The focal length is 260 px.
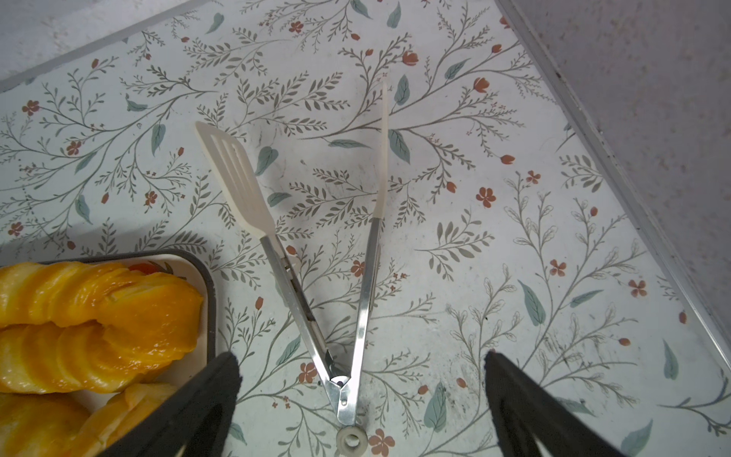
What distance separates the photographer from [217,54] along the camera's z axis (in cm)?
27.6

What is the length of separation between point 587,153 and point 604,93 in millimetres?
88

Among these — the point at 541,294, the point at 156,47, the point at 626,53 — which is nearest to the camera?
the point at 541,294

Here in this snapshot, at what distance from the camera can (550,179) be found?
0.23 m

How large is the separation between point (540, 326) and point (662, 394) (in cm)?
9.5

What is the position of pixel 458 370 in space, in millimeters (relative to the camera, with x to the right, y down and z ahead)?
(78, 111, 207)

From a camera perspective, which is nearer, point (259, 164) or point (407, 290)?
point (407, 290)

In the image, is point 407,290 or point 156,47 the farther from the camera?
point 156,47

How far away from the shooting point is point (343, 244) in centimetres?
23.1

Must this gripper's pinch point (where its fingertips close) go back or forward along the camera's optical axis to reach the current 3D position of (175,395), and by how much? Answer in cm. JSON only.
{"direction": "back", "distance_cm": 2.2}

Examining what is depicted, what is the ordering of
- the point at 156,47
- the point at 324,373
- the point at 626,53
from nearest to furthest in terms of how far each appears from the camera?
the point at 324,373
the point at 626,53
the point at 156,47

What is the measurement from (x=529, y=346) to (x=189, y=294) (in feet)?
0.89

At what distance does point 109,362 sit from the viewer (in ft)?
0.61

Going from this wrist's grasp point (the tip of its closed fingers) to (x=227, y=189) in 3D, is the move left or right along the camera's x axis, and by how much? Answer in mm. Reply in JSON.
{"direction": "left", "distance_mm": 96}

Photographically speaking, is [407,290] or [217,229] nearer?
[407,290]

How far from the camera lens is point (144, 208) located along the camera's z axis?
0.818ft

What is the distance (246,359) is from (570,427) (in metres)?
0.23

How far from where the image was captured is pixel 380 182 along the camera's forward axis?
0.766ft

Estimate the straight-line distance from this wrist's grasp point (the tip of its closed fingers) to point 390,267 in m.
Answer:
0.13

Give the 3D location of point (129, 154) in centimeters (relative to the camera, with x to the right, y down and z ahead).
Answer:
(-23.8, -6.6, 26.1)

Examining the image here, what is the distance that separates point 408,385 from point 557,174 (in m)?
0.21

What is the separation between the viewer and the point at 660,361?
0.20 metres

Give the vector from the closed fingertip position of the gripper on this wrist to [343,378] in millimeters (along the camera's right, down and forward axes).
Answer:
(-15, 59, 99)

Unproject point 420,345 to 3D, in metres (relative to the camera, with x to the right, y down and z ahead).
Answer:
(0.048, 0.094, 0.212)

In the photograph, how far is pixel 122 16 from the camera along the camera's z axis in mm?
306

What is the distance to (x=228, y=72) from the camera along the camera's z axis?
0.890ft

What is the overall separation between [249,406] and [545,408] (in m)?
0.22
